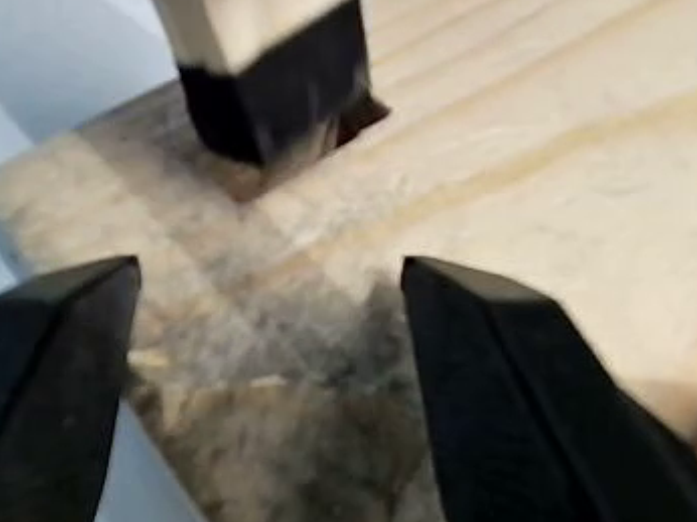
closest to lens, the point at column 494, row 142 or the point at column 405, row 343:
The point at column 405, row 343
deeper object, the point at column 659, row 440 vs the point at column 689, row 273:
The point at column 689, row 273
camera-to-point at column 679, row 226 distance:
0.127m
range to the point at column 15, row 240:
0.110m
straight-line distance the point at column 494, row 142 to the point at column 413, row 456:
0.067m
